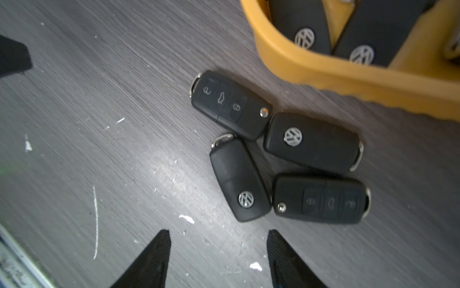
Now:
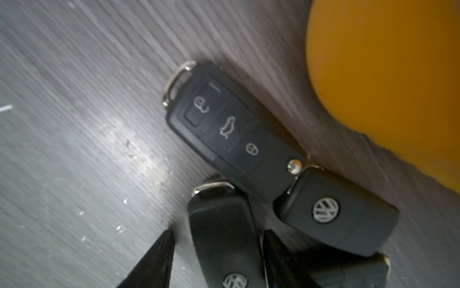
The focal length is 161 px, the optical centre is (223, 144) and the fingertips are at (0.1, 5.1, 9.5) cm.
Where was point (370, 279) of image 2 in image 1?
[348, 194]
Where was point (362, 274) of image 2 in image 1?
[341, 188]
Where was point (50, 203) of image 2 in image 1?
[139, 168]
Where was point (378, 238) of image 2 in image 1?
[345, 157]
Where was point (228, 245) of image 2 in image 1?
[236, 173]
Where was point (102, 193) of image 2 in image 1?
[163, 158]
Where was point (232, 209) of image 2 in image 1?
[233, 148]
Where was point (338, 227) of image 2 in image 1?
[306, 148]
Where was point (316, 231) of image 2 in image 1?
[291, 154]
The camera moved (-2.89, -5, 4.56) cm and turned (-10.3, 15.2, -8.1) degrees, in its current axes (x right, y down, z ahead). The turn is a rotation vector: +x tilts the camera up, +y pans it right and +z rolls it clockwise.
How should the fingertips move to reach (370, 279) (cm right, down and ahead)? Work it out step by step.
In image 1: (348, 194)
Lens distortion: small
With the camera's turn undone = (348, 194) rotated by (10.3, -15.2, 8.1) degrees = (282, 170)
Disparity in y = 170 - 279 = -109 px
Pixels from centre = 170 - 144 = 26 px
Depth = (focal length × move down - pixels from centre × move ahead) / disparity = (161 × (-5) - 26 × 4.56) / (-109) = (-805 - 118.56) / (-109) = -923.56 / (-109) = 8.5 cm
Right of the camera ≈ 7.8 cm
Down from the camera ≈ 6.6 cm
Offset = (right, down, depth) - fingertips = (7.8, 6.6, 8.5) - (0.1, 5.1, 9.5) = (7.7, 1.5, -1.0) cm
Would closing now pinch that exact spot? no
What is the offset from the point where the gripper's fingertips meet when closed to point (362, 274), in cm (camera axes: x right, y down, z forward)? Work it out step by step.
In image 1: (341, 188)
Lens distortion: small
With the camera's turn undone = (341, 188) rotated by (10.3, -15.2, 8.1) degrees = (278, 165)
Disparity in y = 165 - 274 = -109 px
Pixels from centre = 165 - 144 = 21 px
Depth = (focal length × move down - pixels from centre × move ahead) / disparity = (161 × (-5) - 21 × 4.56) / (-109) = (-805 - 95.76) / (-109) = -900.76 / (-109) = 8.3 cm
Right of the camera ≈ 7.1 cm
Down from the camera ≈ 6.2 cm
Offset = (right, down, depth) - fingertips = (7.1, 6.2, 8.3) - (0.1, 5.1, 9.5) = (7.0, 1.1, -1.2) cm
Would closing now pinch that exact spot? no
